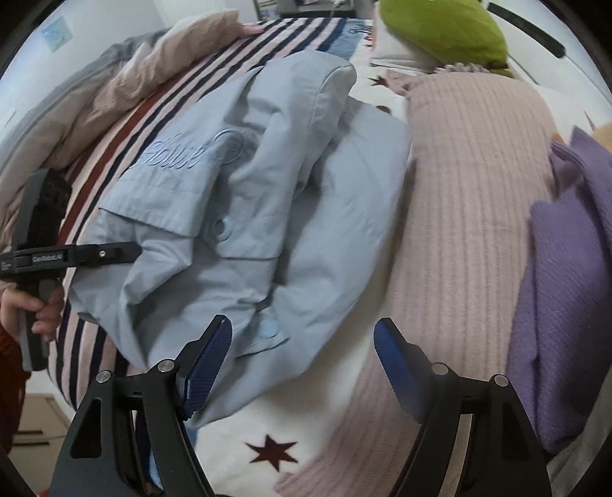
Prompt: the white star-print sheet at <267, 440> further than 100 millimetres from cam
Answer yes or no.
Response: yes

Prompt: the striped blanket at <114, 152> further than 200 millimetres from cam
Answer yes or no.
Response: yes

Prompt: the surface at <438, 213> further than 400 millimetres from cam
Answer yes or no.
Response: no

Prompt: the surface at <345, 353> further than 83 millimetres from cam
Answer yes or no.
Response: yes

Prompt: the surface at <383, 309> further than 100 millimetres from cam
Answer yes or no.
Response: yes

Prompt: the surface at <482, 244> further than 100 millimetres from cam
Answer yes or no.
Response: yes

